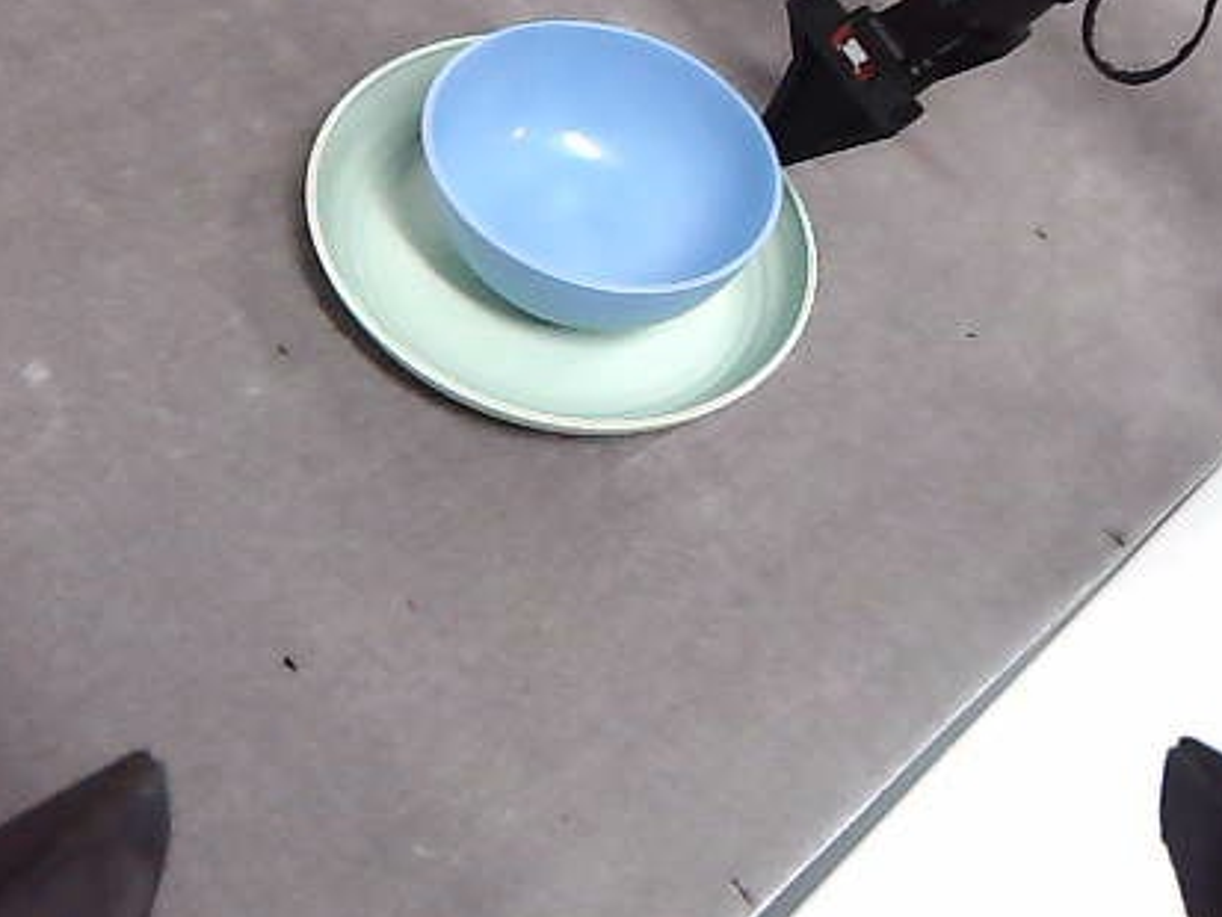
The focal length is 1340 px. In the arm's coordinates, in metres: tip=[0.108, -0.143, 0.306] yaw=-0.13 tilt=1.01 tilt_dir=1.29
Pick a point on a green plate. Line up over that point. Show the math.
Green plate: pixel (368, 235)
Spot straight below the gripper: below the picture
Offset right in the picture ~ -0.058 m
Offset up in the picture ~ 0.322 m
Picture right, in the arm's axes = (cos(yaw), sin(yaw)) = (cos(-0.13), sin(-0.13)) = (0.992, -0.130)
Picture up, in the arm's axes = (-sin(yaw), cos(yaw)) = (0.130, 0.992)
Move = offset right * picture right + offset up * picture up = -0.058 * (0.992, -0.130) + 0.322 * (0.130, 0.992) = (-0.016, 0.327) m
Target = tip + move = (0.108, -0.143) + (-0.016, 0.327) = (0.092, 0.184) m
Length of the move = sqrt((-0.016)**2 + 0.327**2) = 0.327 m
Lined up before the move (within 0.02 m)? 0.327 >= 0.02, so no
